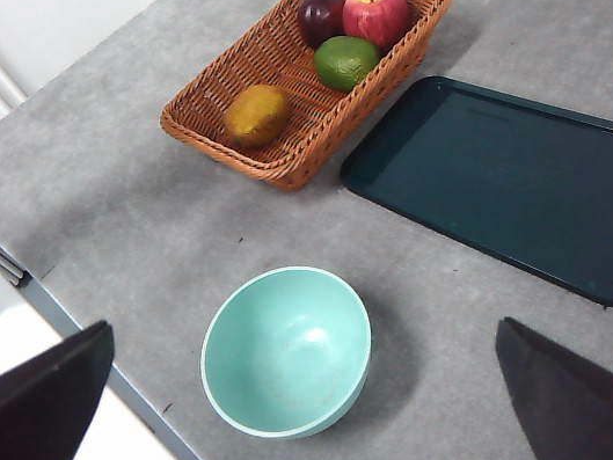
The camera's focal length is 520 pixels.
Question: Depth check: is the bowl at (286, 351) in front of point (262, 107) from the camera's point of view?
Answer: yes

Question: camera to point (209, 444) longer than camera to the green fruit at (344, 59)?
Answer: no

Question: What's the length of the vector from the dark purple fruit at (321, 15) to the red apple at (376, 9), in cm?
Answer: about 6.4 cm

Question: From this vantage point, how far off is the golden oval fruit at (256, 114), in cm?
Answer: about 51.1 cm

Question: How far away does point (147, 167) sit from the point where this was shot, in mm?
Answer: about 592 mm

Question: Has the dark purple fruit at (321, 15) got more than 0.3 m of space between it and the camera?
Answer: yes

